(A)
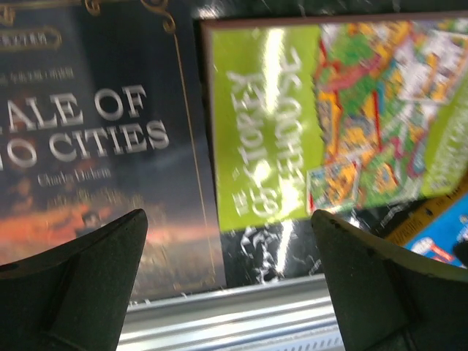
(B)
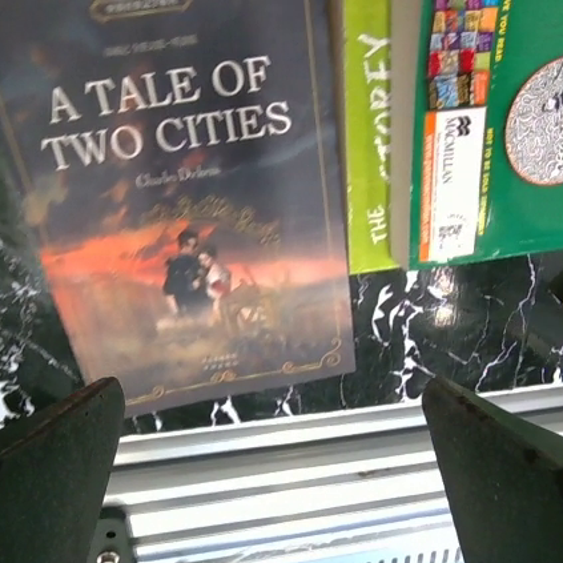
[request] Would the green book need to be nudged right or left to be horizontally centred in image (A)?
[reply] left
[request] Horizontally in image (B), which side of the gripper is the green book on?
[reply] right
